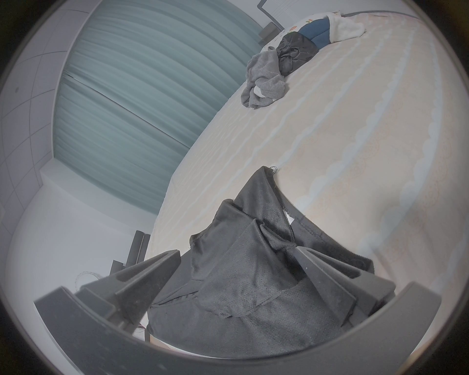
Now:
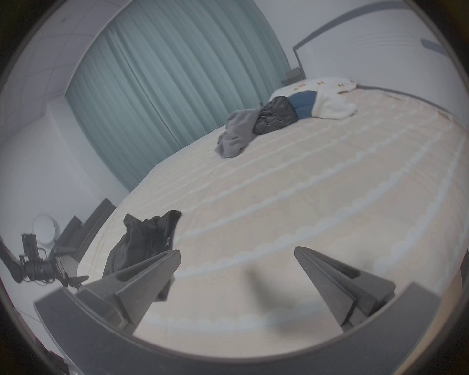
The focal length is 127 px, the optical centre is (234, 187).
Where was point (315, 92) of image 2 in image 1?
[326, 18]
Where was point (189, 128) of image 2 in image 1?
[190, 126]
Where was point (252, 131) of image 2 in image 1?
[280, 72]
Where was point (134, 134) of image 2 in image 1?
[138, 157]
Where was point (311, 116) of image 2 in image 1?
[329, 42]
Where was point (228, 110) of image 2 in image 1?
[222, 91]
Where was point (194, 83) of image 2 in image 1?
[175, 80]
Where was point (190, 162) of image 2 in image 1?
[218, 141]
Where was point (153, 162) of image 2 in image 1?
[167, 176]
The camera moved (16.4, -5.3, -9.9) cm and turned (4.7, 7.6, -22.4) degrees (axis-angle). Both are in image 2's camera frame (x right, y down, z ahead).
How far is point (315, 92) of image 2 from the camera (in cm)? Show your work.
Same point in image 1: (326, 18)
Lens distortion: too large to triangulate
Depth by eye ~ 31.1 cm
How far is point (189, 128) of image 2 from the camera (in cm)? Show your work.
Same point in image 1: (190, 126)
Lens distortion: too large to triangulate
Depth by eye ~ 150.4 cm
